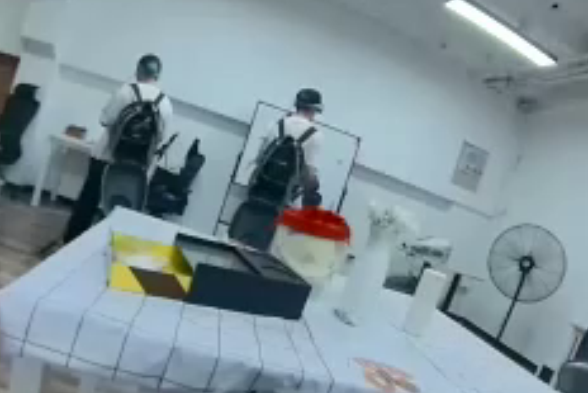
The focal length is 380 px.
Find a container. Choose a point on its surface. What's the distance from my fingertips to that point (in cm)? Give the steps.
Where the fingertips would meet: at (272, 380), depth ≈ 11.0 cm
Container: at (313, 239), depth ≈ 91.4 cm
Forward = object depth - fingertip depth = 91.4 - 11.0 = 80.4 cm
Right of the fingertips ≈ 15.4 cm
Down from the fingertips ≈ 3.2 cm
Straight-line distance = √(forward² + right² + down²) = √(80.4² + 15.4² + 3.2²) = 81.9 cm
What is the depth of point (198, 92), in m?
3.902
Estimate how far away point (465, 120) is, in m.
4.298
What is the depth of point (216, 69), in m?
3.893
